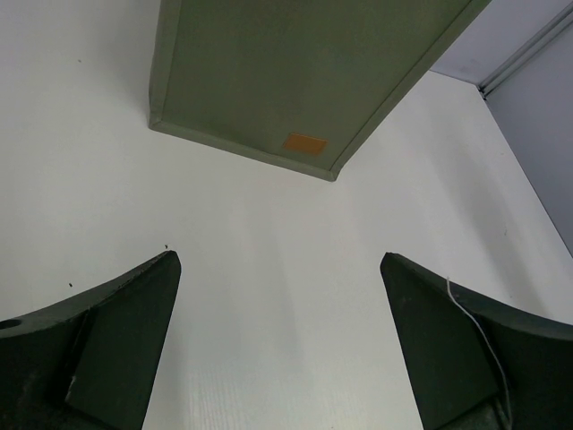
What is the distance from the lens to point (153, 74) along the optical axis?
0.36 metres

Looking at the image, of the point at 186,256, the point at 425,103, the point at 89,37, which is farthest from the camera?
the point at 425,103

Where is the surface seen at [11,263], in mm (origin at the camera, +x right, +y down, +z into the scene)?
(-225, 37, 281)

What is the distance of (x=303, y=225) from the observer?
42.4cm

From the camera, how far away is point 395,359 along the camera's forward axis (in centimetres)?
39.1

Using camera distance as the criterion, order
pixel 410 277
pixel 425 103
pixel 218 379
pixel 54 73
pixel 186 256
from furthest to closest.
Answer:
pixel 425 103 → pixel 54 73 → pixel 186 256 → pixel 218 379 → pixel 410 277

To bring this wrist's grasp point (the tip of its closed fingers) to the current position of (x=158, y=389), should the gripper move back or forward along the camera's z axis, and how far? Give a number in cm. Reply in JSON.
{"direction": "forward", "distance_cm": 13.4}

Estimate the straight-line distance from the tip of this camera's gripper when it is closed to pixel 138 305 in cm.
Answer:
6.1

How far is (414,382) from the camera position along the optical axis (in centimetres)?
11.7

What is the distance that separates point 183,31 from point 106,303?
0.29 meters

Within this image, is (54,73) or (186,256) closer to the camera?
(186,256)

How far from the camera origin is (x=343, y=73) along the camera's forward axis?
349mm

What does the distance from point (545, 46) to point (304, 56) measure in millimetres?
773

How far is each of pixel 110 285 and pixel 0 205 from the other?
0.28 metres

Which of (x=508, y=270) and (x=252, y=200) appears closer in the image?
(x=252, y=200)

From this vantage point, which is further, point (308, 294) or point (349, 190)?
point (349, 190)

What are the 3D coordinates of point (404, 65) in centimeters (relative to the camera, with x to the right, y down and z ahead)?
(11.5, -15.0, 34.2)

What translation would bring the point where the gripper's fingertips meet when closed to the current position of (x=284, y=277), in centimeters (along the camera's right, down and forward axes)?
(-0.2, 4.5, 23.1)

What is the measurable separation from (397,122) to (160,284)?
0.59 meters

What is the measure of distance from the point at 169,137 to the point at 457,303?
378 mm

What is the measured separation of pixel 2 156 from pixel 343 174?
1.266ft

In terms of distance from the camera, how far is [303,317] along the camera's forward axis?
0.37m

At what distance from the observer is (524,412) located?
6.7cm

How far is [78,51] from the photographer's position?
1.335 ft

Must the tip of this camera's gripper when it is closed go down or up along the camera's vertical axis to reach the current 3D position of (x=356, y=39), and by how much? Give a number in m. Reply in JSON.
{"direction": "up", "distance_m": 0.183}

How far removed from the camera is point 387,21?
30.4cm

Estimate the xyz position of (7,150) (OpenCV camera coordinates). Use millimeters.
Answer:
(-261, -63, 321)
